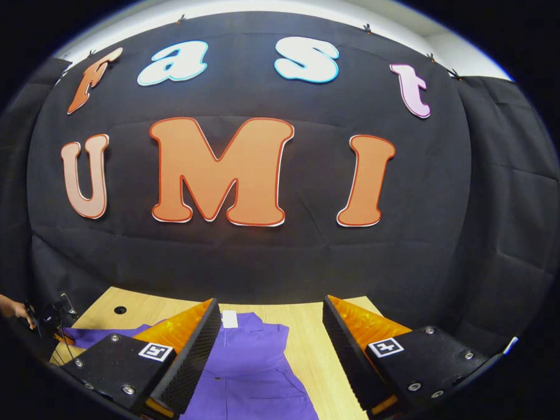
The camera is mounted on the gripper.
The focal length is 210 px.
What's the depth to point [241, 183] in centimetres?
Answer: 48 cm
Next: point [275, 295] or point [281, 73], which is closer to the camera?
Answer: Point [281, 73]
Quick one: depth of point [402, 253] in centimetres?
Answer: 67 cm
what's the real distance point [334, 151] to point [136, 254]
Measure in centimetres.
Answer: 69 cm
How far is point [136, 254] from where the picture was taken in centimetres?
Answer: 51 cm
